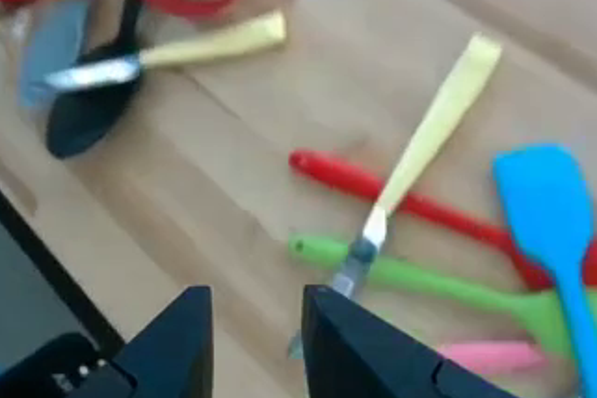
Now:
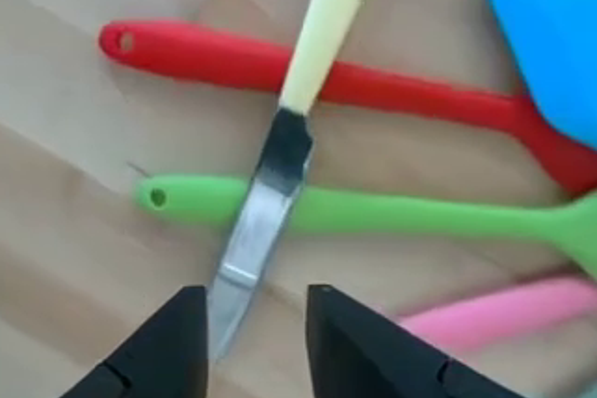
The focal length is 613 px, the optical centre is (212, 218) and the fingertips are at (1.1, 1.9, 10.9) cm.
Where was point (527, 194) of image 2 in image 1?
[504, 286]
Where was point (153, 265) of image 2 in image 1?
[287, 287]
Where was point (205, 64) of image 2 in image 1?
[341, 179]
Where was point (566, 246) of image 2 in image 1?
[523, 322]
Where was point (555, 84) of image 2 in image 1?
[527, 228]
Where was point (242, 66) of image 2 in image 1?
[360, 184]
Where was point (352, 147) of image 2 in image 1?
[410, 240]
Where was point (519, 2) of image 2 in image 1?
[513, 180]
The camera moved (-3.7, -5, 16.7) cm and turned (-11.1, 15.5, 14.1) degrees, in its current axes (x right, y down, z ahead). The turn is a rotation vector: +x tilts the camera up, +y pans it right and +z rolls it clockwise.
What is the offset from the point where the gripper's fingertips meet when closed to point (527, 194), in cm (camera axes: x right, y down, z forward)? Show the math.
In image 1: (504, 286)
Lens distortion: small
Without the rotation = (504, 286) rotated by (11.1, -15.5, -14.1) degrees = (315, 118)
Shift in x = 315 - 527 = -212 px
Pixels from centre = 315 - 212 = 103 px
Depth = (focal length * move right - pixels from centre * move ahead) / shift = (613 * (-3.7) - 103 * 16.7) / (-212) = (-2268.1 - 1720.1) / (-212) = -3988.2 / (-212) = 18.8 cm
Right of the camera = (x - centre x) * depth / focal length = (527 - 212) * 18.8 / 613 = 9.7 cm
Down from the camera = (y - centre y) * depth / focal length = (194 - 218) * 18.8 / 613 = -0.7 cm
From the fingertips = (right, down, depth) - fingertips = (9.7, -0.7, 18.8) - (1.1, 1.9, 10.9) = (8.6, -2.6, 7.9) cm
Is that point where the fingertips would close? no
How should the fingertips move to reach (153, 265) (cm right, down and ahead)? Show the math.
In image 1: (287, 287)
Lens distortion: small
Without the rotation = (287, 287) rotated by (11.1, -15.5, -14.1) degrees = (121, 168)
Shift in y = 168 - 265 = -97 px
Pixels from centre = 168 - 218 = -50 px
Depth = (focal length * move down - pixels from centre * move ahead) / shift = (613 * (-5) - (-50) * 16.7) / (-97) = (-3065 - (-835)) / (-97) = -2230 / (-97) = 23.0 cm
Right of the camera = (x - centre x) * depth / focal length = (153 - 212) * 23.0 / 613 = -2.2 cm
Down from the camera = (y - centre y) * depth / focal length = (265 - 218) * 23.0 / 613 = 1.8 cm
From the fingertips = (right, down, depth) - fingertips = (-2.2, 1.8, 23.0) - (1.1, 1.9, 10.9) = (-3.3, -0.1, 12.1) cm
Is that point where the fingertips would close? no
